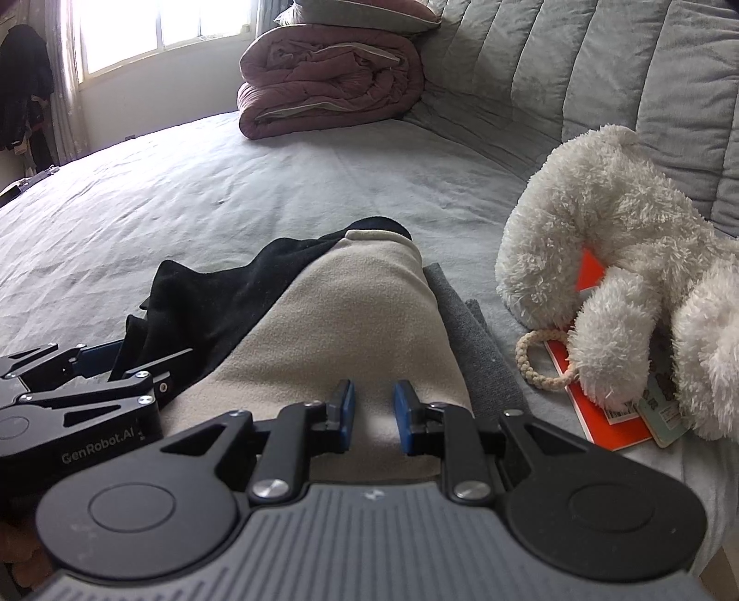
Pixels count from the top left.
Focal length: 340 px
- Tell me the distance between the grey cloth at (481, 351) and the white plush at (624, 259). [centimetres]
- 14.3 centimeters
- What depth does the camera see point (562, 349) at (centimetres)?
- 24.9 centimeters
- What's the z-distance of the garment at (360, 314) from the camera (centimetres)?
- 17.8 centimeters
- Range to the white plush at (624, 259) (centimetres)?
- 20.9 centimeters
- Could you work out the distance between point (649, 290) and the garment at (360, 314) (centimetres)?
- 20.6 centimeters
- Compared with point (163, 516), is the grey cloth at (481, 351) closer to the camera? Return a boolean.
- false
- How far is point (163, 516) located from point (349, 306) (centimetres)?
- 14.4 centimeters
- Please tell me the depth of point (648, 194) as seen from the camera. [centimetres]
- 18.8 centimeters
